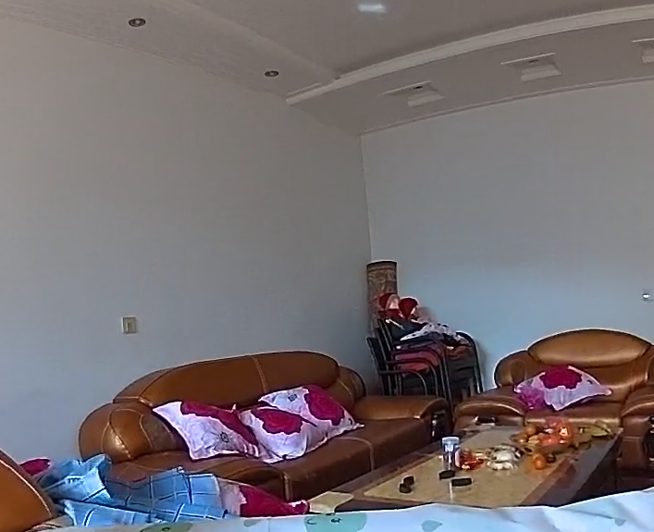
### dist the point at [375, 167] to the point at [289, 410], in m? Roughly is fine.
2.8 meters.

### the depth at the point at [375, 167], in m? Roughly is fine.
5.1 meters.

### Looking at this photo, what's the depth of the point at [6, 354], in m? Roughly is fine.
2.3 meters.

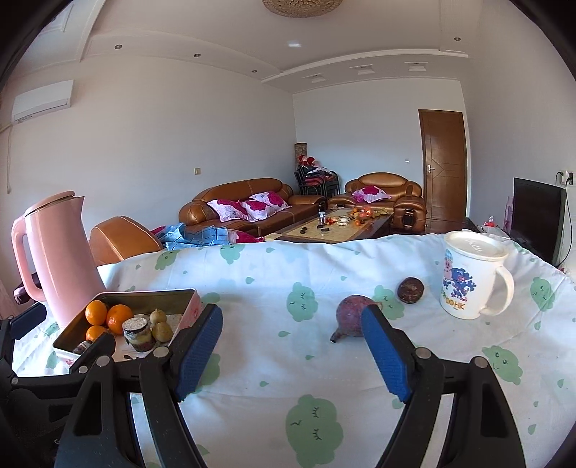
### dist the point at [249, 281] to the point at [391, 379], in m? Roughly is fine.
0.3 meters.

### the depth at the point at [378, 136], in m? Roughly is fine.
3.6 meters.

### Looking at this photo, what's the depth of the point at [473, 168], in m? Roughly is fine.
2.7 meters.

